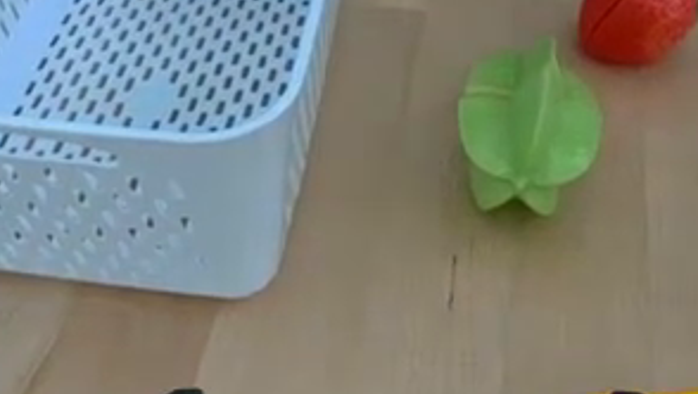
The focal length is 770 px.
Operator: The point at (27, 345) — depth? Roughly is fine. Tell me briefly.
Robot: Looks like 23 centimetres.
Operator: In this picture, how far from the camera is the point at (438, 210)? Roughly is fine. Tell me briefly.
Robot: The point at (438, 210) sits about 28 centimetres away.
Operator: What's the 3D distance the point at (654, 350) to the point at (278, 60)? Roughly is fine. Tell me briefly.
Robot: I get 18 centimetres.
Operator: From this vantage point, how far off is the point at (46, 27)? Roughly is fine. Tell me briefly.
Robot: Roughly 33 centimetres from the viewpoint.
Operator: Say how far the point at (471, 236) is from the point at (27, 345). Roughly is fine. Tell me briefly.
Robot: Around 15 centimetres, point to point.
